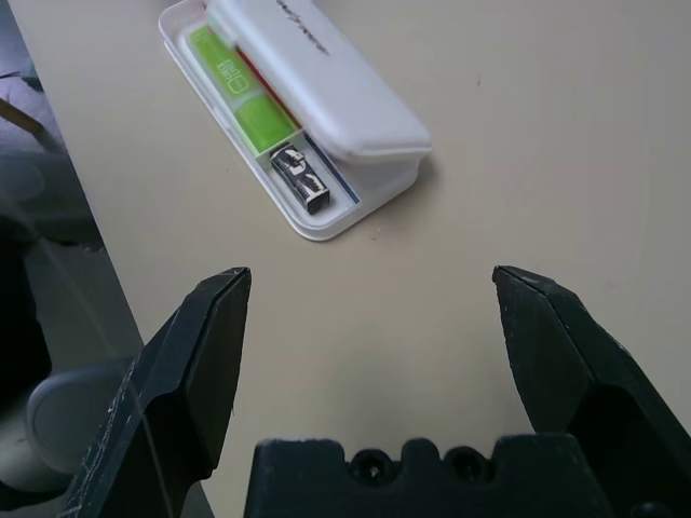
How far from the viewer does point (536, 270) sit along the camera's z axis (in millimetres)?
238

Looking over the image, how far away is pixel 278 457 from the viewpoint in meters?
0.061

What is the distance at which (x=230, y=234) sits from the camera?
248 millimetres

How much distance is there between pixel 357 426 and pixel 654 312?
17.3 centimetres

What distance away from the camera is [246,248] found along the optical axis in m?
0.245

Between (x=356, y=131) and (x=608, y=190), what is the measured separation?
16.0 cm

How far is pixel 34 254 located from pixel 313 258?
36.0 centimetres

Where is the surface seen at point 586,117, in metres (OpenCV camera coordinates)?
(0.158, -0.091, 0.269)

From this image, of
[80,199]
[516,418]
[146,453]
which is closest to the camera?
[146,453]

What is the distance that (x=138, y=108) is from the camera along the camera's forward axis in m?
0.277

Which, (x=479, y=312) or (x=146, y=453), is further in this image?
(x=479, y=312)

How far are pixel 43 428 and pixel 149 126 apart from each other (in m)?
0.242

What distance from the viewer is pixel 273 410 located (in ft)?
0.712

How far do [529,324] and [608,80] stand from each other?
0.258 metres

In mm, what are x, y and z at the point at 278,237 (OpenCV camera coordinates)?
(-35, -12, 247)

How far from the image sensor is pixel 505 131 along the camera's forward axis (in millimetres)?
267

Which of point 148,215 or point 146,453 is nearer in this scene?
point 146,453

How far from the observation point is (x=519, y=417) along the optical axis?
21.5 cm

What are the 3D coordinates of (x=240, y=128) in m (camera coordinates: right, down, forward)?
(-0.061, -0.081, 0.264)

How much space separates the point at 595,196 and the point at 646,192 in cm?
3.1

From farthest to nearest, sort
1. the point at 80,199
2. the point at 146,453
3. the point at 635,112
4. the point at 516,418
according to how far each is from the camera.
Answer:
the point at 80,199, the point at 635,112, the point at 516,418, the point at 146,453

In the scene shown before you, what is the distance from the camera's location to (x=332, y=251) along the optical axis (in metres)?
0.244
